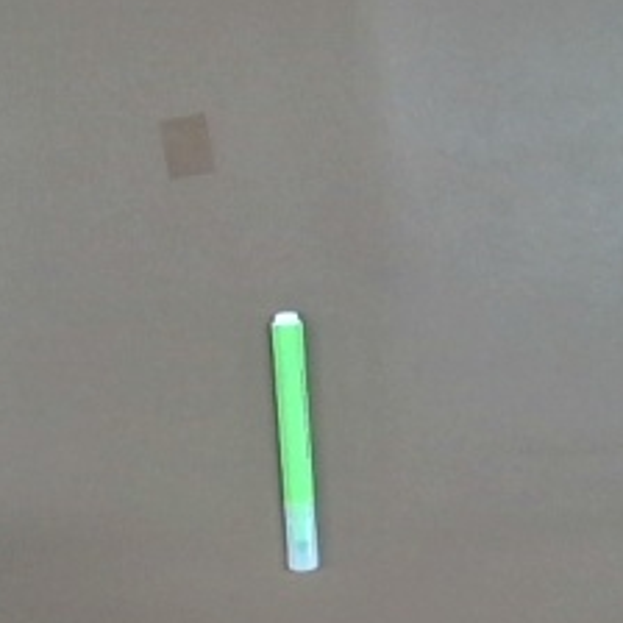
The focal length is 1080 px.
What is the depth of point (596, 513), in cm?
56.0
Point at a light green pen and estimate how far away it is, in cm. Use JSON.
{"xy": [285, 329], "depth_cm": 54.6}
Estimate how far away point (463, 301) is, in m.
0.550
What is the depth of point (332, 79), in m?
0.540
